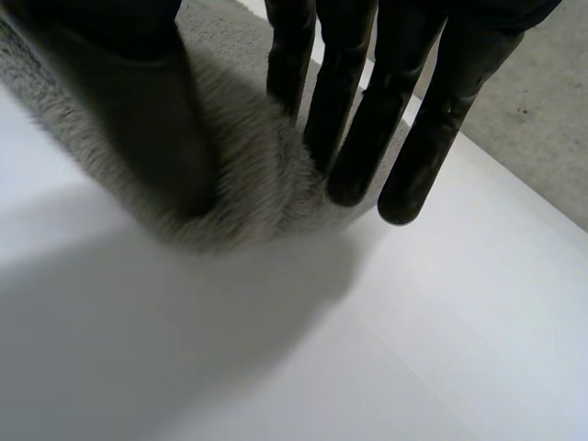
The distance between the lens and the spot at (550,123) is 0.525 m.
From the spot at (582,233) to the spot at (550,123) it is 0.165 m.
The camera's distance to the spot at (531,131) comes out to 0.541 m.
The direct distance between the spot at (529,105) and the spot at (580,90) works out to 0.059 m.
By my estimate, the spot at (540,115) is 0.530 m from the camera.
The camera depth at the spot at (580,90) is 0.498 m.
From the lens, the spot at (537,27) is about 0.505 m away.
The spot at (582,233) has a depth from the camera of 0.495 m.
